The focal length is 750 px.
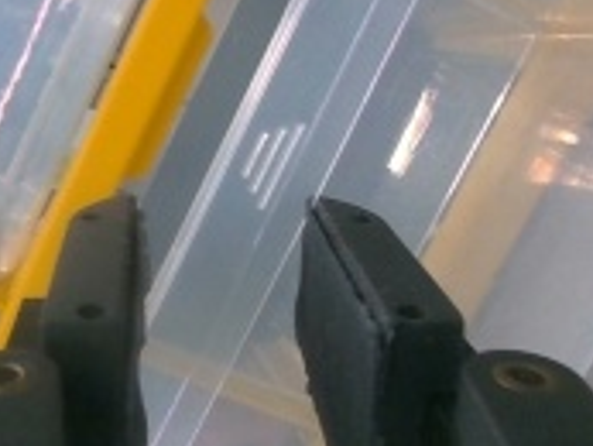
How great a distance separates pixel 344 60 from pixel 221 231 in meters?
0.027

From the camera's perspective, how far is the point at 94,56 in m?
0.172

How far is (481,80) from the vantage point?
0.118 meters

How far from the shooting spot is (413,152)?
117 millimetres

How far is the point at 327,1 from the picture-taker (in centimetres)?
9.7

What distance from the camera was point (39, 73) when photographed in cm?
16.9

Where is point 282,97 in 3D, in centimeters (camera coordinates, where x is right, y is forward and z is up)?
(-0.2, 9.8, 1.6)

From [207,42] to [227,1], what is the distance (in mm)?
10

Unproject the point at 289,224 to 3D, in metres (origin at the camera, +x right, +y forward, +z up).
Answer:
(-0.001, 0.101, 0.000)

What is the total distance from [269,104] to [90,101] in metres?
0.089

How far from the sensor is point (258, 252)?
101mm

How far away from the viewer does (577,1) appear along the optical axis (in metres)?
0.122

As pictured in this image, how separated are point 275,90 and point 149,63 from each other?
0.248 ft

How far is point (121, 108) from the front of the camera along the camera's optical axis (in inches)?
6.50

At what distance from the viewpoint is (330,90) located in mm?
99

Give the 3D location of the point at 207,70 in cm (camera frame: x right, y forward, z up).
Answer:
(-2.2, 17.9, 3.7)

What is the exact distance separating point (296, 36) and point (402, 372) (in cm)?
4.7

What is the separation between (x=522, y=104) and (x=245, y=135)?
0.049 metres
